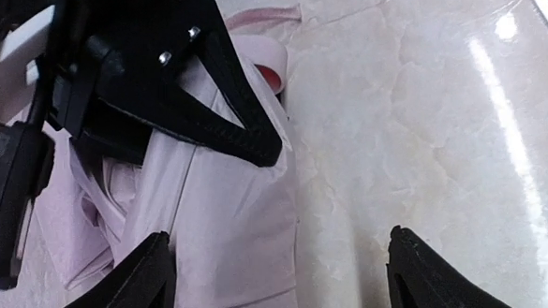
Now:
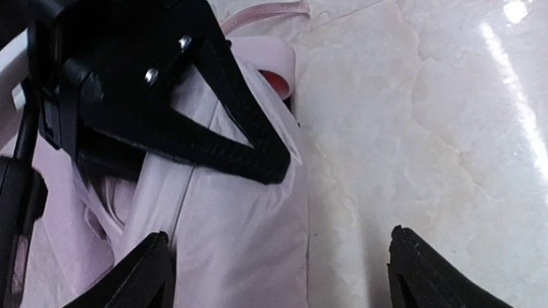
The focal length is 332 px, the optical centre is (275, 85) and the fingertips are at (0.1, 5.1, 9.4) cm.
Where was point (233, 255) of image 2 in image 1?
[230, 232]
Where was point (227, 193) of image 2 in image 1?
[226, 172]
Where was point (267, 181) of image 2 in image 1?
[261, 163]
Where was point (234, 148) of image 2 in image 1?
[234, 130]
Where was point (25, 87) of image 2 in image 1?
[39, 63]
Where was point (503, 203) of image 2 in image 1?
[474, 196]
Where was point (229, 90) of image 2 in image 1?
[230, 79]
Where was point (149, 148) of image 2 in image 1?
[156, 125]
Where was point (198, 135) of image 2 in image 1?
[202, 115]
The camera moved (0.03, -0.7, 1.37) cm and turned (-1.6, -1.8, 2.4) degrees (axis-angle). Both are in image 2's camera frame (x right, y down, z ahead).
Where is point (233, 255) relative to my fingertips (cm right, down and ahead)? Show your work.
Same point in image 1: (230, 232)
Lens distortion: too large to triangulate
Estimated depth ~ 10.3 cm
Right of the camera ~ -1.4 cm
Down from the camera ~ 5.8 cm
Offset = (right, down, depth) - fingertips = (-1.4, 5.8, 10.3) - (0.1, 5.1, 9.4) = (-1.5, 0.7, 0.9) cm
If I closed now, would that point be between the fingertips? maybe
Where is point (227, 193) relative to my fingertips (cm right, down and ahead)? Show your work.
Same point in image 1: (226, 172)
Lens distortion: small
Corrected for the turn = (226, 172) rotated by (1.6, 1.8, -2.4) degrees = (240, 164)
Shift in y = 164 - 193 = -29 px
Pixels from centre = 164 - 85 = 79 px
Depth = (focal length * move down - pixels from centre * move ahead) / shift = (332 * (-0.7) - 79 * 1.37) / (-29) = (-232.4 - 108.23) / (-29) = -340.63 / (-29) = 11.7 cm
Right of the camera ~ -1.8 cm
Down from the camera ~ 4.0 cm
Offset = (right, down, depth) - fingertips = (-1.8, 4.0, 11.7) - (0.1, 5.1, 9.4) = (-1.9, -1.1, 2.3) cm
If I closed now, would that point be between the fingertips? no
